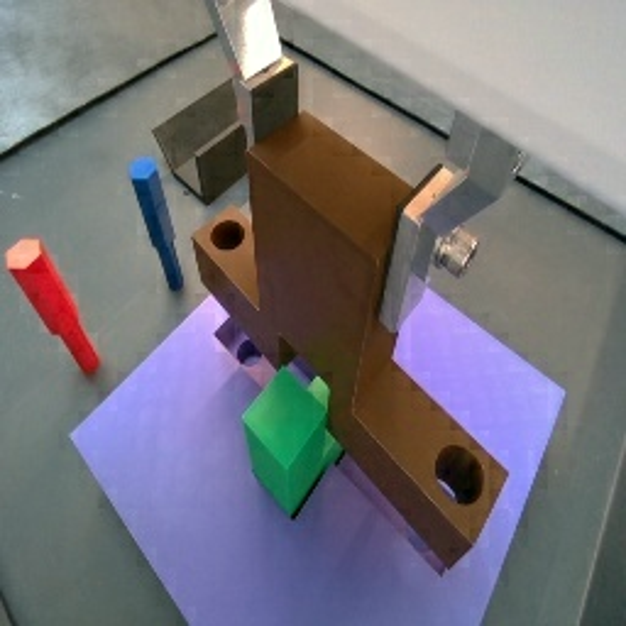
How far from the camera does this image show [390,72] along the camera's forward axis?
1.689 feet

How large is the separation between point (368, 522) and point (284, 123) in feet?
0.538

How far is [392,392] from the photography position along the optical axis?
0.184 m

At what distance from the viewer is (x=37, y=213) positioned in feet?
1.352

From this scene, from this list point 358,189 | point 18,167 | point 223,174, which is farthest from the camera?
point 18,167

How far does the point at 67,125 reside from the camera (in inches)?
19.30

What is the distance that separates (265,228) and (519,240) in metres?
0.338

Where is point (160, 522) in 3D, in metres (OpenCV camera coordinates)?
(-0.082, 0.087, 0.214)

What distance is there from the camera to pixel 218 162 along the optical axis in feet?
1.326

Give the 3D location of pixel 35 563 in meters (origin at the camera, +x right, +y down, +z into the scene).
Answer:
(-0.179, 0.123, 0.251)

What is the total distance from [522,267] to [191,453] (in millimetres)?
336

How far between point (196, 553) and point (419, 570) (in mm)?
120

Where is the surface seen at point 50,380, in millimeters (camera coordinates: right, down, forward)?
(-213, 40, 316)

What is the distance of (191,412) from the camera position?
0.246 metres

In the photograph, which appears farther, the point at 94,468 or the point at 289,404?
the point at 94,468

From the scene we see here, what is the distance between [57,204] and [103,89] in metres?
0.164

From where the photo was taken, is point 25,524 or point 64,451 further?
point 64,451

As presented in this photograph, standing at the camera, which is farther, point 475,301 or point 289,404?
point 475,301

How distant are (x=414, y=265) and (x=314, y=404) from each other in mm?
87

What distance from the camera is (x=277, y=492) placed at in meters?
0.207

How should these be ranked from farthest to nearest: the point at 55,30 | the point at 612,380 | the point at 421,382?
the point at 55,30, the point at 612,380, the point at 421,382

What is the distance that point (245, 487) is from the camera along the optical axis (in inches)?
8.80

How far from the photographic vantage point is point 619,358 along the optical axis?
33.1 centimetres
